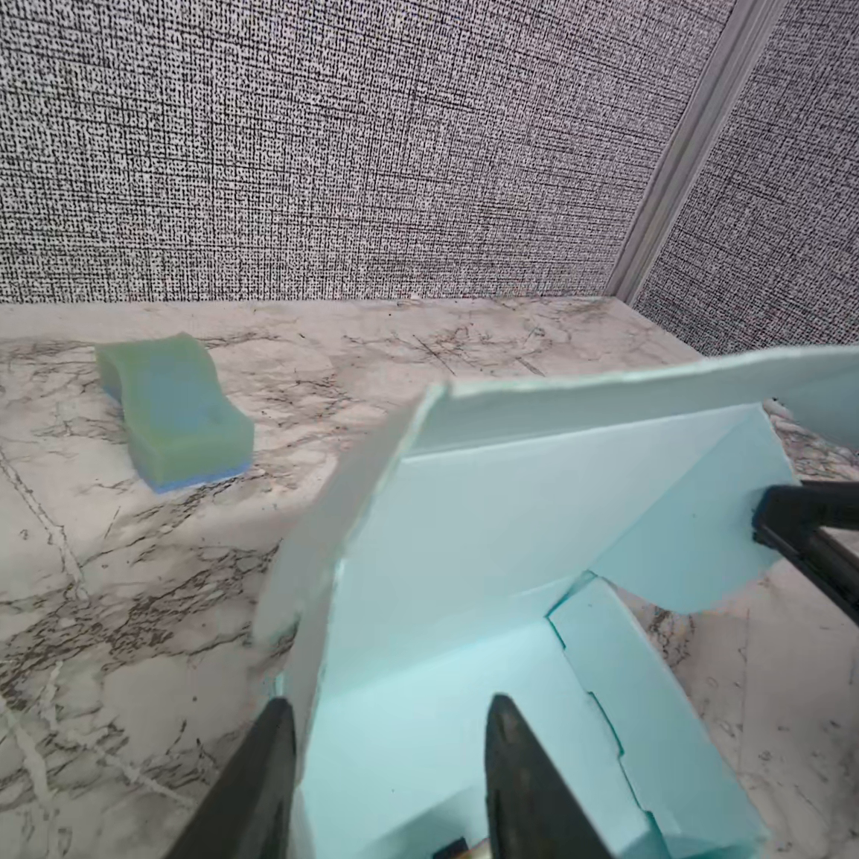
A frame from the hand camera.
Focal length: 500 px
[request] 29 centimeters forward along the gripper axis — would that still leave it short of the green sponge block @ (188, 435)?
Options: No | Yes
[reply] No
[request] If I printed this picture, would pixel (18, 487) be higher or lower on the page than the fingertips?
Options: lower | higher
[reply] higher
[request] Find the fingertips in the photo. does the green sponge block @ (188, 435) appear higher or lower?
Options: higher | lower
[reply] higher
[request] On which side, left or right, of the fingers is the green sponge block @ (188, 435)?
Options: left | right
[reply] left
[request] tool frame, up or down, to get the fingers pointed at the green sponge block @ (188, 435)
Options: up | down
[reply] down
